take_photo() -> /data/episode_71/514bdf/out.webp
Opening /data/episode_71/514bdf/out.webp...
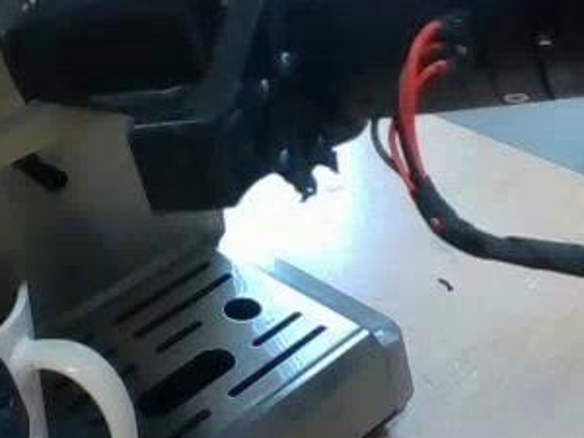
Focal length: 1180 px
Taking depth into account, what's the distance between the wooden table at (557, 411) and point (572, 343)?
2.3 in
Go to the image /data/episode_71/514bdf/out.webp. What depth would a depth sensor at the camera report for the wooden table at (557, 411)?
23.7 in
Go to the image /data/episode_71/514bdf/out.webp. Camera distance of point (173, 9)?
10.9 in
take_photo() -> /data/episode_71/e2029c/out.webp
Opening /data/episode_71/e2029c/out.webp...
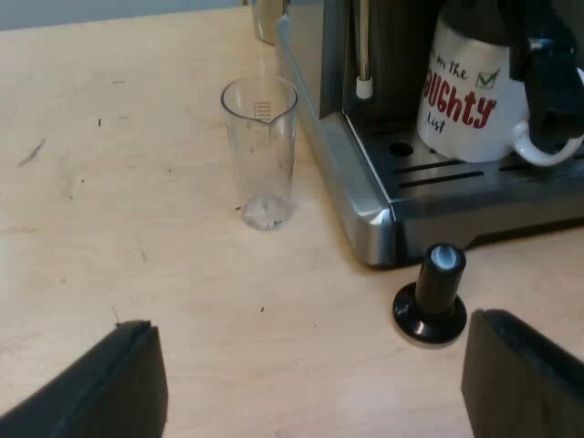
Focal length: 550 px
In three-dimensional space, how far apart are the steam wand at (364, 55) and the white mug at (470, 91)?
3.3 in
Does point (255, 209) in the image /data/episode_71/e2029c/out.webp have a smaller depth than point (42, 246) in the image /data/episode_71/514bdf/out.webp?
Yes
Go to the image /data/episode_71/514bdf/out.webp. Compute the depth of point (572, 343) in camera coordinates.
25.4 in
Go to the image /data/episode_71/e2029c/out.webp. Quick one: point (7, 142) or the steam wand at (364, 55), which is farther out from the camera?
Point (7, 142)
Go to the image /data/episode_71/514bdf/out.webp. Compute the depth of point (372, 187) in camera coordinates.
30.6 in
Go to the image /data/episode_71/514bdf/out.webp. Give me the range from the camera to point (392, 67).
10.5 in
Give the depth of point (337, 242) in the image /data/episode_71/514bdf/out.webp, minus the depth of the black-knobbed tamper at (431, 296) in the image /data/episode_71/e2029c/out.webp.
14.6 in
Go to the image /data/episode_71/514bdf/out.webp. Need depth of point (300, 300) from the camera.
22.9 in
